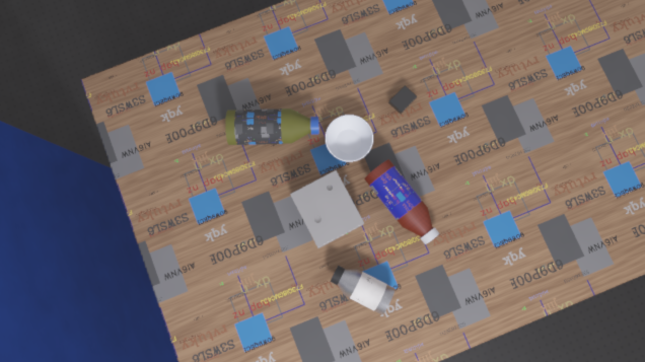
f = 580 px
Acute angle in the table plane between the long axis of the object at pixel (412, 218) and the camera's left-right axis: 52 deg
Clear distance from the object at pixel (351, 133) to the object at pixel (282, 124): 12 millimetres
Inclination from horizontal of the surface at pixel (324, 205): 0 deg
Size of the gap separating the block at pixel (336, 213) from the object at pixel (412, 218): 37 millimetres
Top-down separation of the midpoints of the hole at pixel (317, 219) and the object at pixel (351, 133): 149 millimetres
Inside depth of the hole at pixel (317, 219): 3 millimetres
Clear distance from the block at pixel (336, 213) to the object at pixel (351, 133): 22 millimetres
